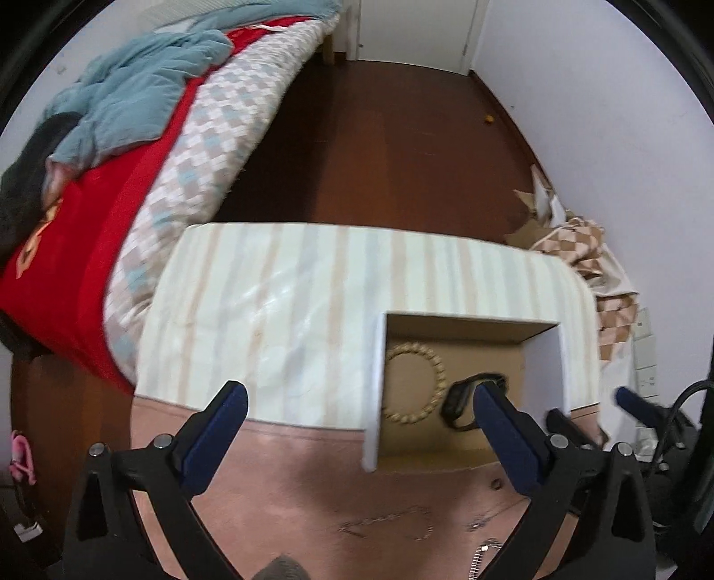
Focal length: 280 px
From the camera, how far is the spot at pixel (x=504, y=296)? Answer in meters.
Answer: 0.295 meters
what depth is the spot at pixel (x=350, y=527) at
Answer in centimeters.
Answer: 20.1 centimeters
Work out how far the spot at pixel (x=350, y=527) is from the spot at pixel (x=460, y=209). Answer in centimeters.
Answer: 98.9 centimeters
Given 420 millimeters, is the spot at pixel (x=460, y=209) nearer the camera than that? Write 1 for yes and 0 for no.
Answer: 0
